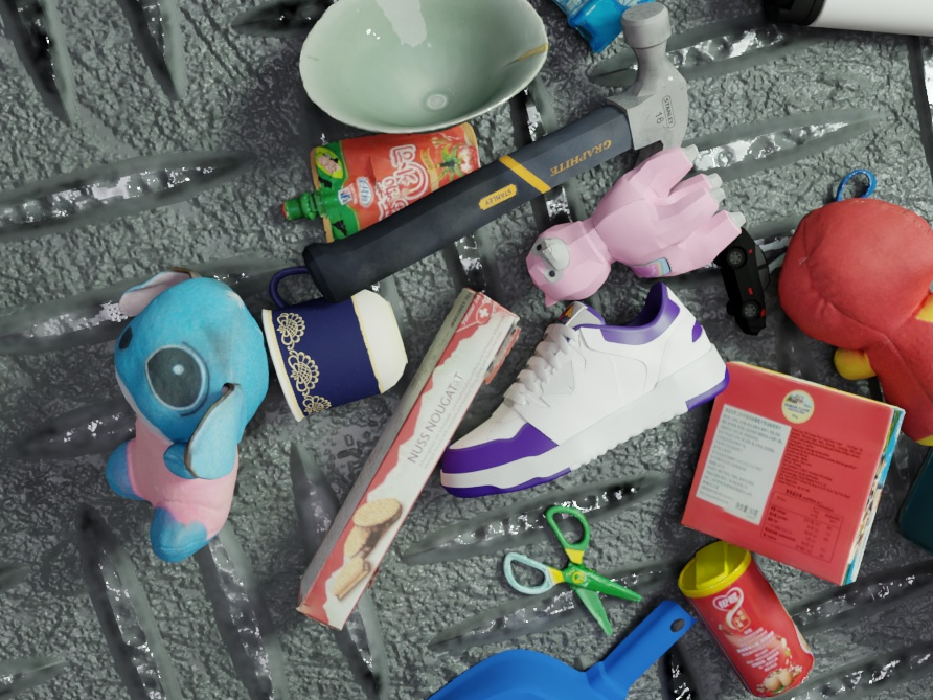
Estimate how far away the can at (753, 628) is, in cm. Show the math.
Opposite edges: (699, 548), (795, 687)
Real size across the line of sight ~ 14.3 cm
Apparent size = sqrt((795 - 699)**2 + (687 - 548)**2) = 169 px
Focal length ~ 960 px
Depth = focal length * real size / apparent size = 960 * 14.3 / 169 = 81.2 cm
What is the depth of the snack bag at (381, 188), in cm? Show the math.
Opposite edges: (283, 216), (468, 123)
Real size across the line of sight ~ 15.7 cm
Apparent size = sqrt((468 - 283)**2 + (216 - 123)**2) = 207 px
Depth = focal length * real size / apparent size = 960 * 15.7 / 207 = 72.8 cm
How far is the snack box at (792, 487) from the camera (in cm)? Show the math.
Opposite edges: (816, 383), (764, 556)
Real size across the line of sight ~ 14.6 cm
Apparent size = sqrt((816 - 764)**2 + (556 - 383)**2) = 181 px
Depth = focal length * real size / apparent size = 960 * 14.6 / 181 = 77.4 cm
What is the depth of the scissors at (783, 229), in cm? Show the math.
Opposite edges: (758, 250), (877, 181)
Real size across the line of sight ~ 11.6 cm
Apparent size = sqrt((877 - 758)**2 + (250 - 181)**2) = 138 px
Depth = focal length * real size / apparent size = 960 * 11.6 / 138 = 80.7 cm
